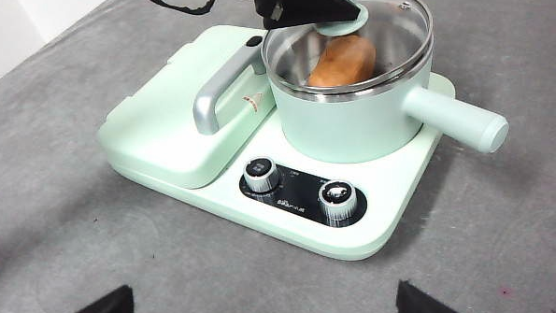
To be horizontally centred in the wrist-camera photo, does the lid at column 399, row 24 need to move right or left?
1: left 2: right

1

Which sideways direction should the gripper take to stay clear of the orange-brown potato?
1: right 2: left

2

